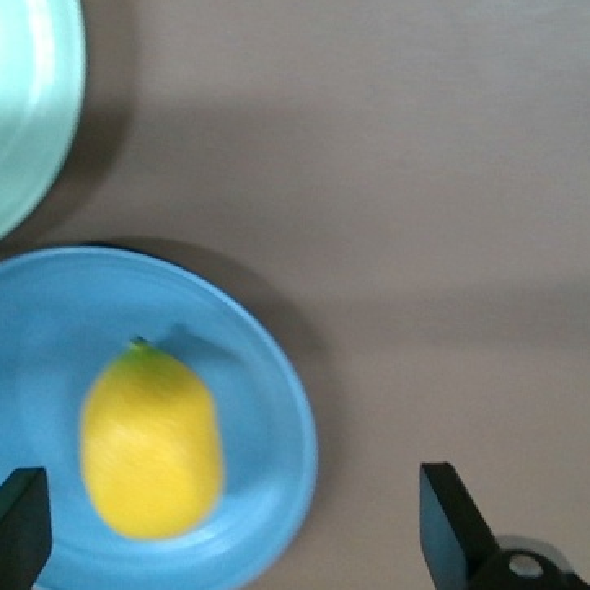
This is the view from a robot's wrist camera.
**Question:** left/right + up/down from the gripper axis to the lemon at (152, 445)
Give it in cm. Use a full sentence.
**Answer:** The in-plane displacement from the gripper axis to the lemon at (152, 445) amounts to 4.1 cm left and 3.6 cm down.

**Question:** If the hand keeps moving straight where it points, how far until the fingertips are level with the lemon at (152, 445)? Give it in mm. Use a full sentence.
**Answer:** The along-axis distance from the fingertips to the lemon at (152, 445) works out to 97 mm.

